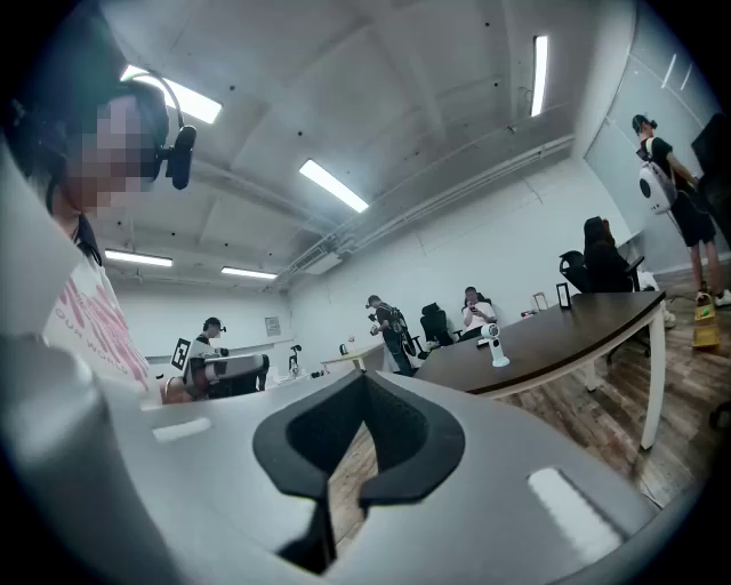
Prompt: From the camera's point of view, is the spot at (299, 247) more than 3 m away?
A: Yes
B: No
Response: A

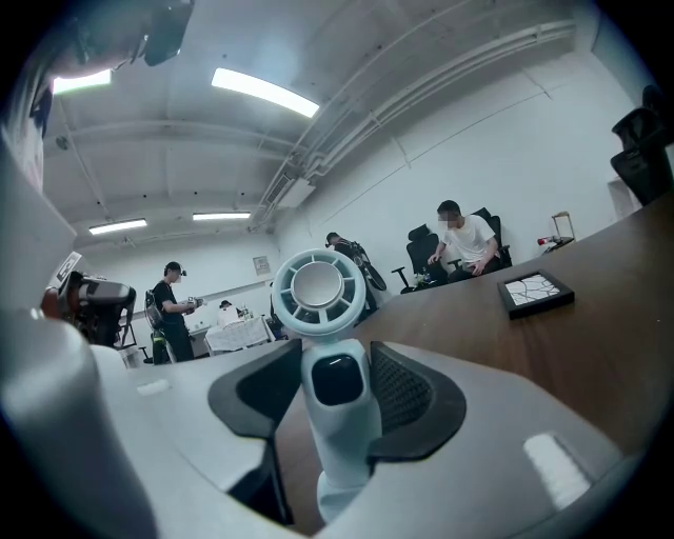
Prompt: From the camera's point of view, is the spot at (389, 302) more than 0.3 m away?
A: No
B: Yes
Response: B

